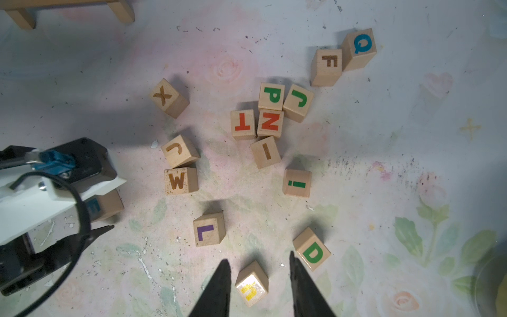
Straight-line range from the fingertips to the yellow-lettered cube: 6 inches.
